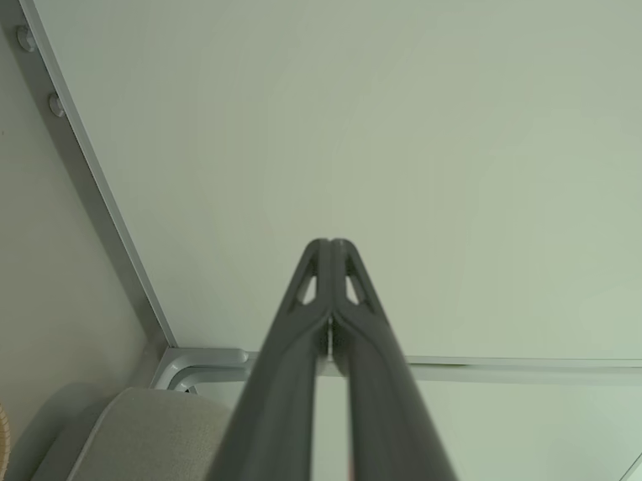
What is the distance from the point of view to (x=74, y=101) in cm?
59.7

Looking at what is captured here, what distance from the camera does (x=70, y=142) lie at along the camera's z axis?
27.53 inches

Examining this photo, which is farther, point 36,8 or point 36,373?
point 36,373

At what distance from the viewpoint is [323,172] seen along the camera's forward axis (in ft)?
2.076

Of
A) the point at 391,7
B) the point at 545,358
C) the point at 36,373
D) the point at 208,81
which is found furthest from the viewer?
the point at 545,358

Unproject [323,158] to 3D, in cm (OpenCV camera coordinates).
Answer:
(0.6, -12.7, 61.8)

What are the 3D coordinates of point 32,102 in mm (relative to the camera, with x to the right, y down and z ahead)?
(-451, -216, 618)

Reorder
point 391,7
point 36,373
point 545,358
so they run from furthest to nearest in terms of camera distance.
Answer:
point 545,358 > point 36,373 > point 391,7

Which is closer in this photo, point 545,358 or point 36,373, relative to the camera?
point 36,373

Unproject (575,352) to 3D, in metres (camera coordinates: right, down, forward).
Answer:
(0.503, 0.222, 0.809)

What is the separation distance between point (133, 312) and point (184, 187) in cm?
38.6

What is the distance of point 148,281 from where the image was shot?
0.814 meters

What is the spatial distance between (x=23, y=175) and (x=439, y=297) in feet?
2.344

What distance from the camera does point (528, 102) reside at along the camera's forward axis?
0.522 meters

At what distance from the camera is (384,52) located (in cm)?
51.4

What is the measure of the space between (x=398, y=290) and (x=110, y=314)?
57.5cm

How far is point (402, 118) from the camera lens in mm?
564

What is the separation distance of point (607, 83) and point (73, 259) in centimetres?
85.3

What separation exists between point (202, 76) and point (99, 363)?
583 mm

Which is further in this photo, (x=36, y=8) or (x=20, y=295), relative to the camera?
(x=20, y=295)

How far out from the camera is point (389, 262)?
2.381 ft

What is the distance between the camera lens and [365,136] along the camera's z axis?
58.9 centimetres

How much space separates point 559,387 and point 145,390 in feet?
2.567
